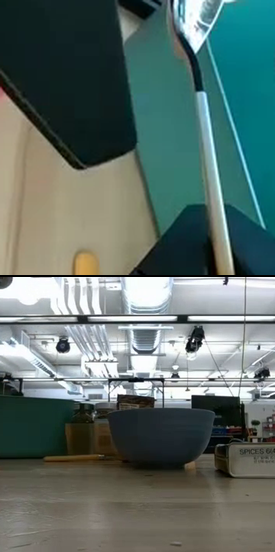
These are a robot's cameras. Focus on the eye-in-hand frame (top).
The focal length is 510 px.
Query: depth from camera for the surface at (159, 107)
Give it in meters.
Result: 0.421 m
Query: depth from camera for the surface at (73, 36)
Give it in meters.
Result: 0.088 m
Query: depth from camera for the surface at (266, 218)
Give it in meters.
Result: 0.535 m
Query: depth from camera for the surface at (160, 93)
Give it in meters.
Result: 0.417 m
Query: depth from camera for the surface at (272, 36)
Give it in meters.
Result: 0.515 m
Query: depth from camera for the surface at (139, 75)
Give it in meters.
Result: 0.436 m
